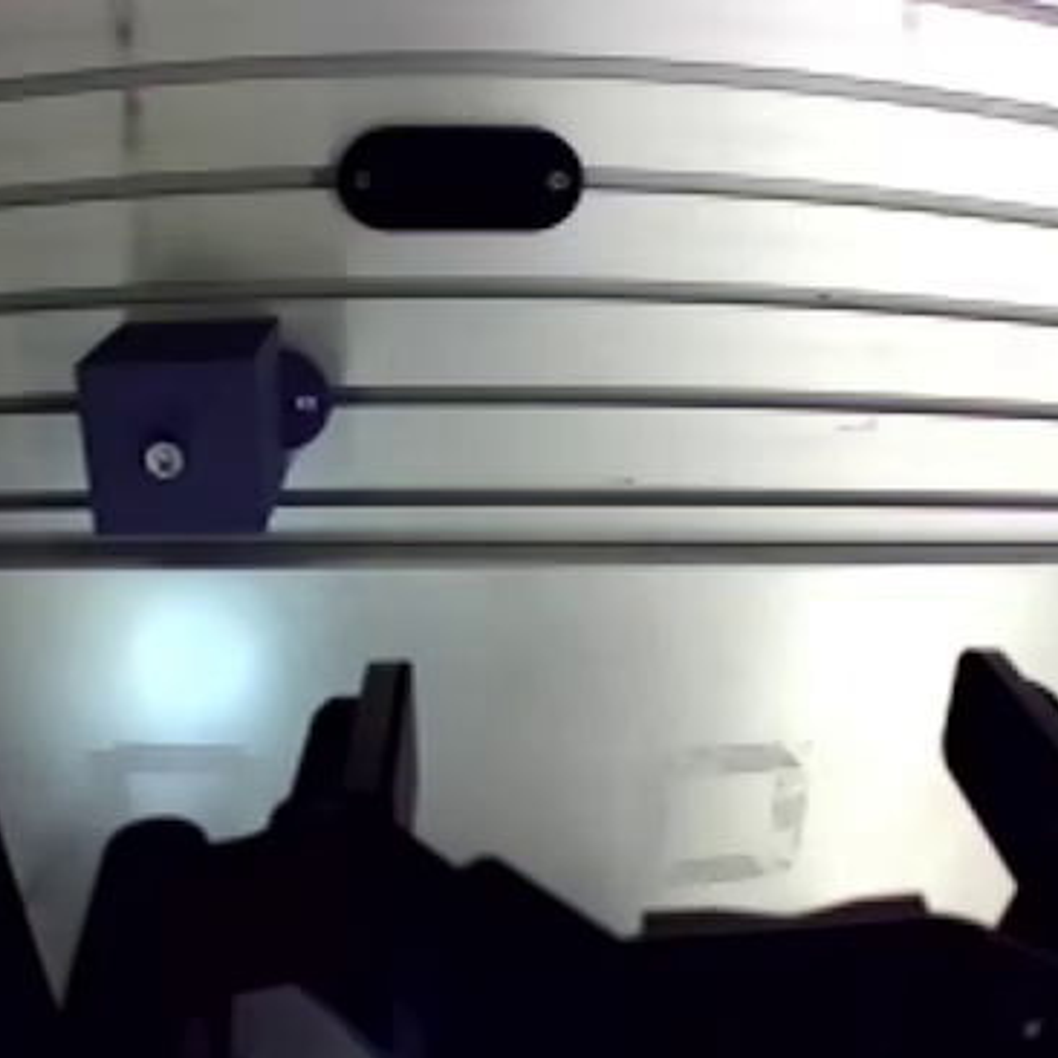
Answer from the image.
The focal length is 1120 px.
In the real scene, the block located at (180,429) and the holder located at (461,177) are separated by 158 millimeters, point to point.
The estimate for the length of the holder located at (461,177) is 110 millimeters.
